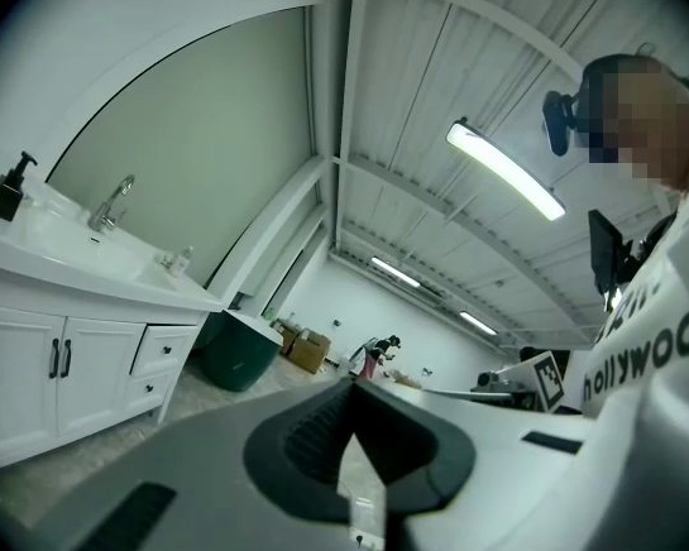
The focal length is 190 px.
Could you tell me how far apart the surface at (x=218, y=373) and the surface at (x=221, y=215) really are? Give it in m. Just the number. 1.28
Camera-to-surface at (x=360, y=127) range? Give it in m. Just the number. 1.82
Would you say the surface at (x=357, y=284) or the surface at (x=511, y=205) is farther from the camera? surface at (x=357, y=284)
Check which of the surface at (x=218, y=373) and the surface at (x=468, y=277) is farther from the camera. surface at (x=468, y=277)
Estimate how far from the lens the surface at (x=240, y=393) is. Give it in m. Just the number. 1.40
